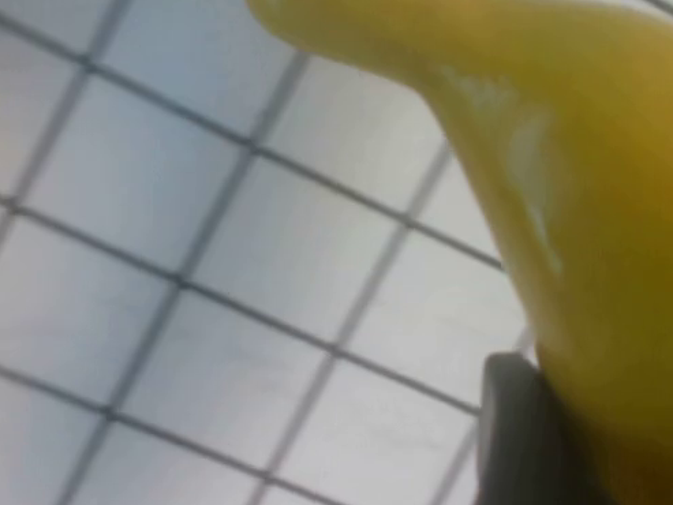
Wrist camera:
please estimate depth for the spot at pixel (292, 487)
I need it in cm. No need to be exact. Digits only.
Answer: 25
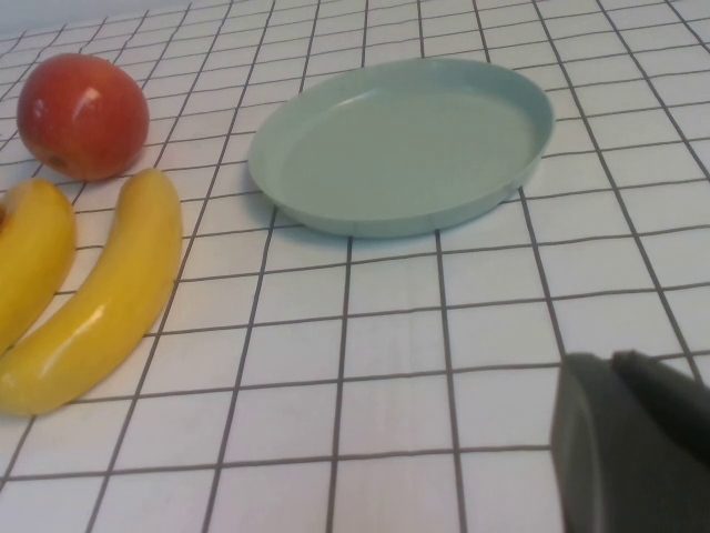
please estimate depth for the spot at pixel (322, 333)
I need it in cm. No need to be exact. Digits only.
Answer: 36
